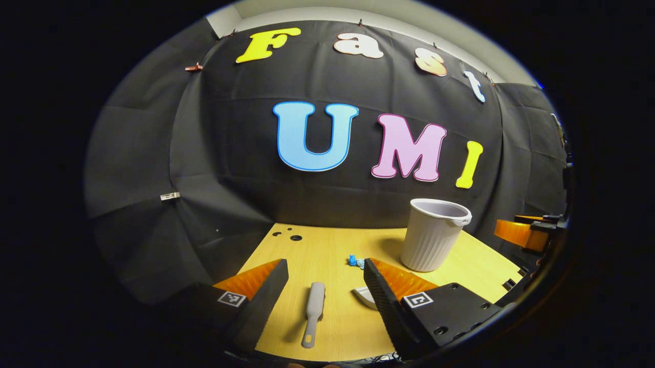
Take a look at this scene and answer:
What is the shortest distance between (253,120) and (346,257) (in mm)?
695

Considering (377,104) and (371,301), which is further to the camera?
(377,104)

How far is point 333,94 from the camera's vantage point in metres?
0.511

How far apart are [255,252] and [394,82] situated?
3.120 feet

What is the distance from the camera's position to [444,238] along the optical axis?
0.373 metres

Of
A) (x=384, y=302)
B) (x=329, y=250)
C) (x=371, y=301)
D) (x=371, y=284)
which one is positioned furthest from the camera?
(x=329, y=250)

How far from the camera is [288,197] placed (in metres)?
0.681

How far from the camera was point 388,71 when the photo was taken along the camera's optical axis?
0.466 meters

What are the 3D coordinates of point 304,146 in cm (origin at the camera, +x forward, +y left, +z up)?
(58.6, 8.2, 17.2)

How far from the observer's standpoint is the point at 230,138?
0.560m

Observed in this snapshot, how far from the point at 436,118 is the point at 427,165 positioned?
251 mm

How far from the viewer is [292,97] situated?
508 millimetres

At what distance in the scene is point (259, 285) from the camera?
91 mm

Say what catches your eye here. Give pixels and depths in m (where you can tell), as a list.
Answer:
- little crumpled blue scrap (354, 261): 0.519 m
- light wooden desktop (332, 245): 0.659 m
- small grey plastic broom (313, 313)

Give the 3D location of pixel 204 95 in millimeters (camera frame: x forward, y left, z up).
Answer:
(452, 533, 454)

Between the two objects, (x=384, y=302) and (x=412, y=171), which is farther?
(x=412, y=171)

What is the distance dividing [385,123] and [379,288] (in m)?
0.622

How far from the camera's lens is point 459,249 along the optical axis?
515 millimetres
